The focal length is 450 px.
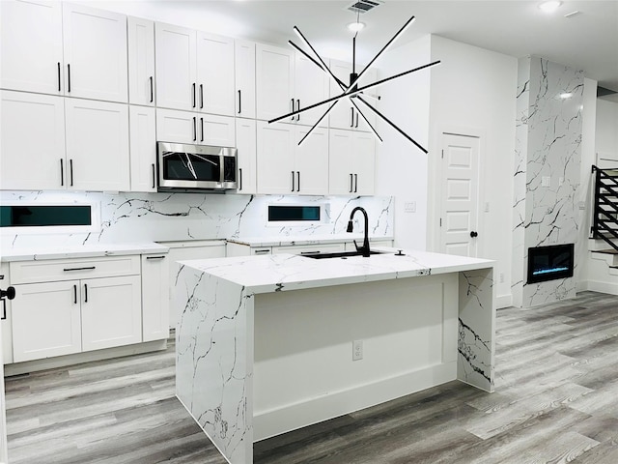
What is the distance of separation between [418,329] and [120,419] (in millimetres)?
1919

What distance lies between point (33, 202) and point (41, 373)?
4.69ft

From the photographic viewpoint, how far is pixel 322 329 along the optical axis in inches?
101

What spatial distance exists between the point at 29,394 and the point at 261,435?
5.48 feet

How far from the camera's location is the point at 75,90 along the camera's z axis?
143 inches

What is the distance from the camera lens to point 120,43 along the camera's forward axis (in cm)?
379

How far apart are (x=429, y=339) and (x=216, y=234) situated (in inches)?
100

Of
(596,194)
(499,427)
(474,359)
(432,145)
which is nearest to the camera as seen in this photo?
(499,427)

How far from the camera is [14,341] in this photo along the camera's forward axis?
125 inches

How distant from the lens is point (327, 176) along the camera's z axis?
16.5ft

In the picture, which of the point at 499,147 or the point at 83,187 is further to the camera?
the point at 499,147

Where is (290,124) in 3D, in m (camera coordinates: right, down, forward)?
(-0.20, -1.14, 4.75)

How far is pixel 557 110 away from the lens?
5.67 meters

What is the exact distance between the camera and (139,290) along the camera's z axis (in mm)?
3668

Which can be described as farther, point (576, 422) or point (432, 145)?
point (432, 145)

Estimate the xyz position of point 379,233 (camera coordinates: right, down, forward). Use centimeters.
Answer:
(84, 2, 536)

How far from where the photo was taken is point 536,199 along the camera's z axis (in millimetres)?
5551

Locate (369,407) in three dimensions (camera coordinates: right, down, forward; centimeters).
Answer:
(37, 108, 276)

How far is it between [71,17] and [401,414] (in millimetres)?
3830

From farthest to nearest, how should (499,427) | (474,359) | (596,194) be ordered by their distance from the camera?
(596,194)
(474,359)
(499,427)

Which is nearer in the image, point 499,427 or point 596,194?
point 499,427

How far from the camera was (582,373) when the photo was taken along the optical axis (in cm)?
336

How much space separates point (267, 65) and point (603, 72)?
4.68 meters
